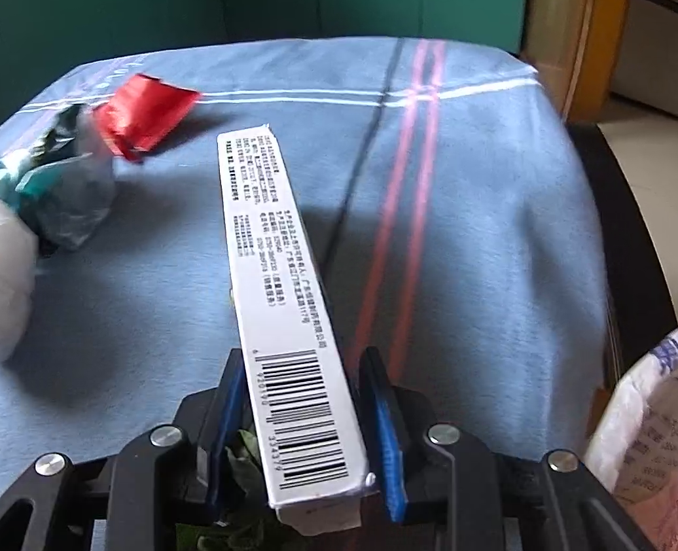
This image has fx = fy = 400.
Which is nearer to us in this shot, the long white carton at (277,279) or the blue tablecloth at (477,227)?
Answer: The long white carton.
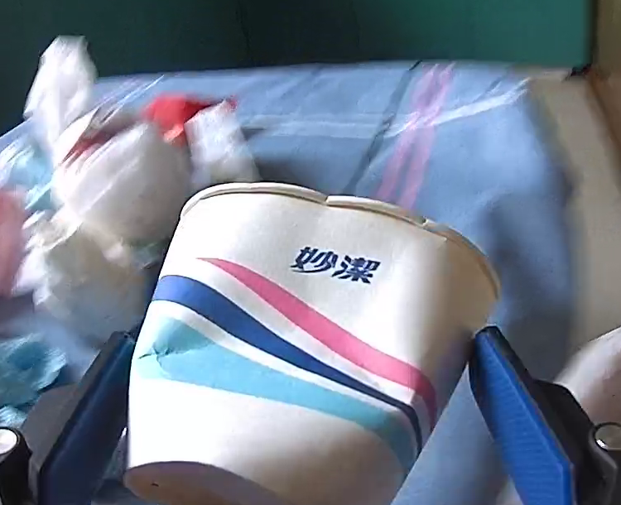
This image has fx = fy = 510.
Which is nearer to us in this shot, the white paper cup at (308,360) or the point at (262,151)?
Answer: The white paper cup at (308,360).
